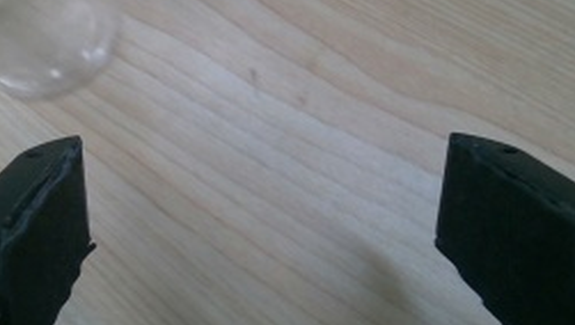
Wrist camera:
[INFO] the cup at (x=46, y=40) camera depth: 14.5 cm
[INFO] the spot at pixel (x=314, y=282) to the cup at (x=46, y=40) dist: 10.8 cm
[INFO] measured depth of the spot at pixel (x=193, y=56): 14.6 cm
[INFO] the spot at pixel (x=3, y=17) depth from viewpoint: 14.8 cm
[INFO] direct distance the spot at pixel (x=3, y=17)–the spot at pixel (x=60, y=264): 11.2 cm
